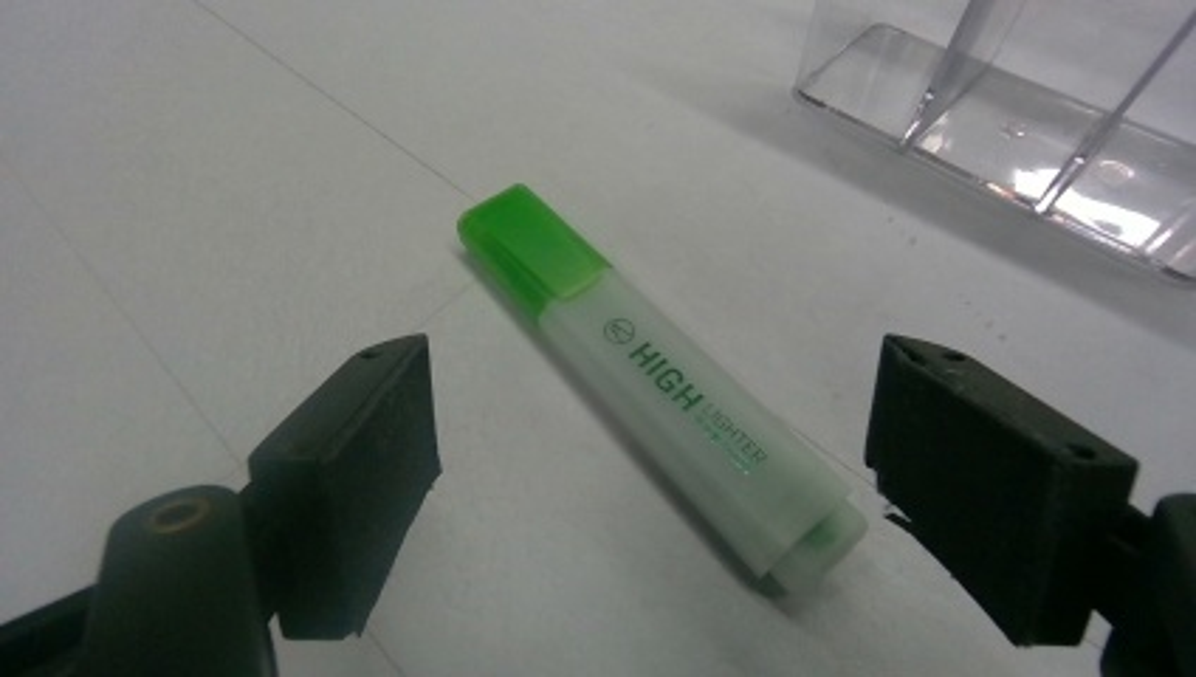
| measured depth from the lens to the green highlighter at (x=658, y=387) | 0.134 meters. |
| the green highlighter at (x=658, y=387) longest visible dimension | 0.120 meters. |
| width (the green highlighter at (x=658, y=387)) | 0.024 meters. |
